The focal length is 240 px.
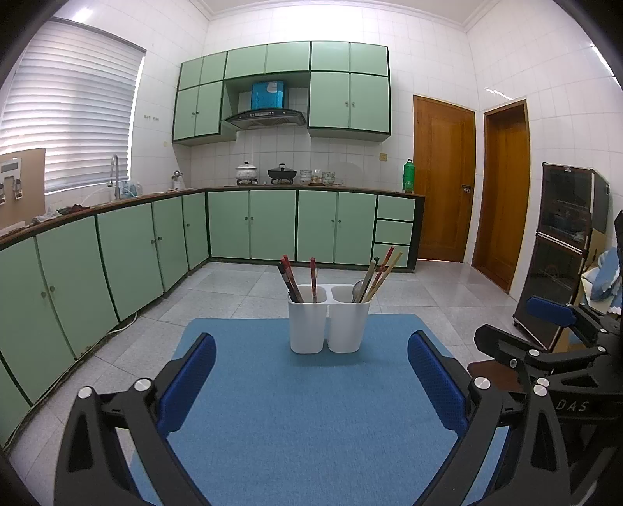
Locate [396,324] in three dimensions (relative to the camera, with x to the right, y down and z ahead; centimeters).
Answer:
(21.1, 14.7, 55.5)

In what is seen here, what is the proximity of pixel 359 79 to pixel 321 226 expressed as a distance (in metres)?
1.54

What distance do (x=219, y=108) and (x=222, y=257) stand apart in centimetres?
160.9

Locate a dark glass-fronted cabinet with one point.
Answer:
(564, 249)

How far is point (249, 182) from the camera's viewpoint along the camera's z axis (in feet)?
7.68

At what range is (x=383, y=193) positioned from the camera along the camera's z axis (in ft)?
6.70

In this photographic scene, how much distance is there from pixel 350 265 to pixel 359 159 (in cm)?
120.7

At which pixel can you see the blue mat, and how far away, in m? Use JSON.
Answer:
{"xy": [304, 408], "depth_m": 0.322}

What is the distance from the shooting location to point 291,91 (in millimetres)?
2205

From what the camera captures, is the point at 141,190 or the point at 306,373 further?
the point at 141,190

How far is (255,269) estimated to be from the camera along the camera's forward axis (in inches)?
88.92

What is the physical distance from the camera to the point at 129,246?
1190 mm

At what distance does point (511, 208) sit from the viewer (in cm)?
186.6

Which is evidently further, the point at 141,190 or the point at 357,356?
the point at 141,190

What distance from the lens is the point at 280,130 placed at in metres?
2.40

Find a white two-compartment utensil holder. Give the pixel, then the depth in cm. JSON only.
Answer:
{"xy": [334, 325], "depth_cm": 43.6}

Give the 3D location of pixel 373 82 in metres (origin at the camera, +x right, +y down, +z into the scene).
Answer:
(0.597, -1.754, 1.755)

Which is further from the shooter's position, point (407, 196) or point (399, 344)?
point (407, 196)

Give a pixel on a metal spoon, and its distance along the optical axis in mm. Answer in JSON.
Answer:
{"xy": [357, 289], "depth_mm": 468}

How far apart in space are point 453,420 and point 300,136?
9.163 feet

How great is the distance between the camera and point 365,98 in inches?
71.94
